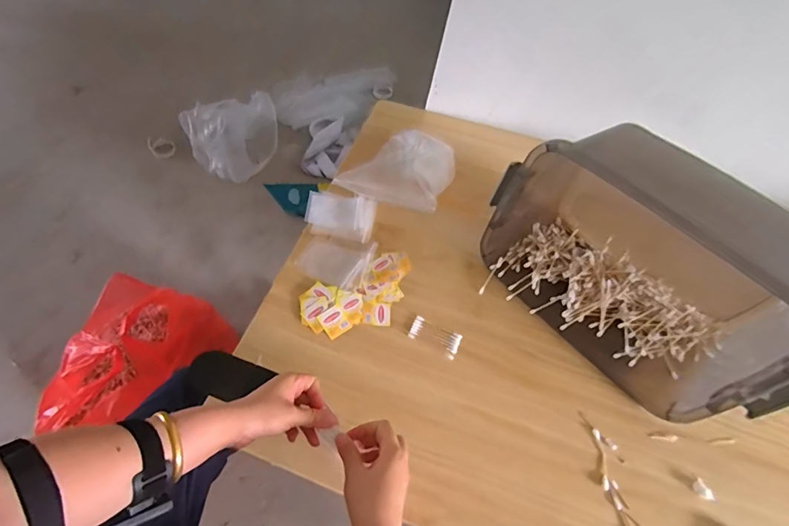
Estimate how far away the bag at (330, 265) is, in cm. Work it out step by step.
Edges: (296, 258), (367, 266)
True span ≈ 12.2 cm
Apparent span = √((367 − 296)² + (266 − 258)²) = 71 px
Focal length ≈ 430 px
Depth = focal length × true span / apparent span = 430 × 12.2 / 71 = 73.9 cm
